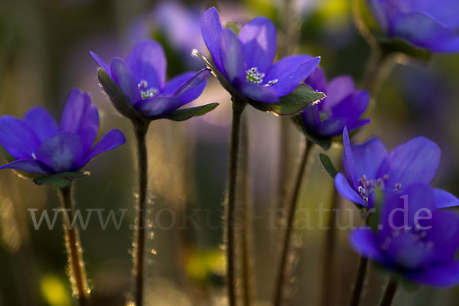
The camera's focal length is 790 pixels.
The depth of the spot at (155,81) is 17 cm.
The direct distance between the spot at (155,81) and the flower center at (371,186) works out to 5 cm.
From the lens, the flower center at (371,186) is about 15 cm away.
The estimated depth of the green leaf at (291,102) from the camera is 14 cm.
